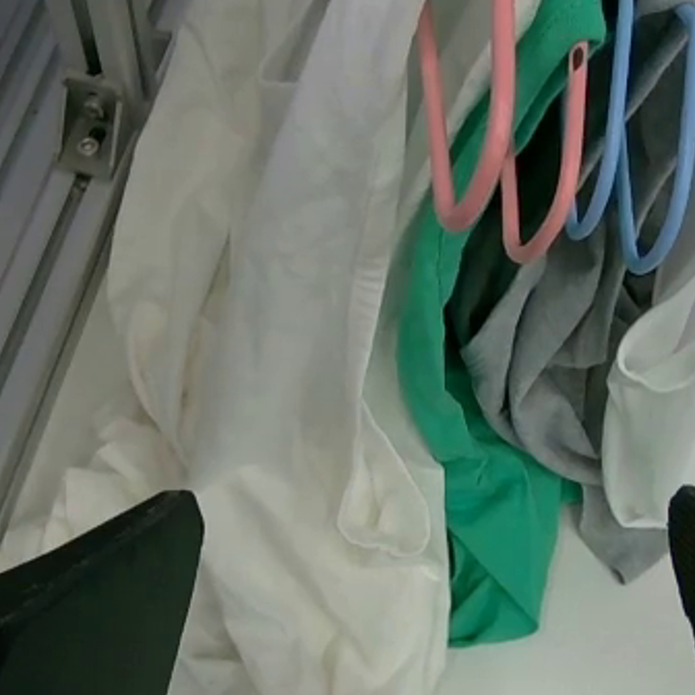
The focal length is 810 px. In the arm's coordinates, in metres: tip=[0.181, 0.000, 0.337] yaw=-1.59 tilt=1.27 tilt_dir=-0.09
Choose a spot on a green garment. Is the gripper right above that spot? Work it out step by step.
Green garment: pixel (501, 499)
Spot straight below the gripper: (309, 652)
Gap right in the picture ≈ 0.097 m
Gap up in the picture ≈ 0.080 m
Picture right, in the arm's axes = (cos(yaw), sin(yaw)) = (cos(-1.59), sin(-1.59)) = (-0.019, -1.000)
Picture up, in the arm's axes = (-sin(yaw), cos(yaw)) = (1.000, -0.019)
Move = gap right · picture right + gap up · picture up = 0.097 · (-0.019, -1.000) + 0.080 · (1.000, -0.019) = (0.078, -0.099) m
New position = tip + move = (0.181, 0.000) + (0.078, -0.099) = (0.259, -0.099) m
Distance to move = √(0.078² + (-0.099)²) = 0.126 m
Lined up (within 0.02 m)? 0.126 ≥ 0.02, so no
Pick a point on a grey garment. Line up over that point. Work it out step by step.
Grey garment: pixel (538, 327)
Spot straight below the gripper: (309, 652)
Gap right in the picture ≈ 0.090 m
Gap up in the picture ≈ 0.137 m
Picture right, in the arm's axes = (cos(yaw), sin(yaw)) = (cos(-1.59), sin(-1.59)) = (-0.019, -1.000)
Picture up, in the arm's axes = (-sin(yaw), cos(yaw)) = (1.000, -0.019)
Move = gap right · picture right + gap up · picture up = 0.090 · (-0.019, -1.000) + 0.137 · (1.000, -0.019) = (0.135, -0.093) m
New position = tip + move = (0.181, 0.000) + (0.135, -0.093) = (0.316, -0.093) m
Distance to move = √(0.135² + (-0.093)²) = 0.164 m
Lined up to begin with (within 0.02 m)? 0.164 ≥ 0.02, so no
